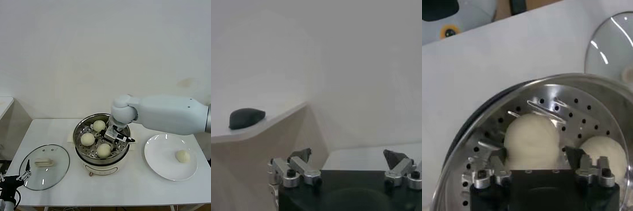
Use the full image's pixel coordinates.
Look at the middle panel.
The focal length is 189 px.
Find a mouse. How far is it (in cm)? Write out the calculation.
Location: (246, 117)
Opposite edges: (229, 121), (264, 113)
Span in pixels = √((264 − 229)² + (121 − 113)²) = 36 px
Physical span ≈ 8.6 cm
Depth = focal length × physical span / span in pixels = 189 × 8.6 / 36 = 45.1 cm
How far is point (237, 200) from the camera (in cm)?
88.7
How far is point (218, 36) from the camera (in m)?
0.71
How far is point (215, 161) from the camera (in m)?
0.85
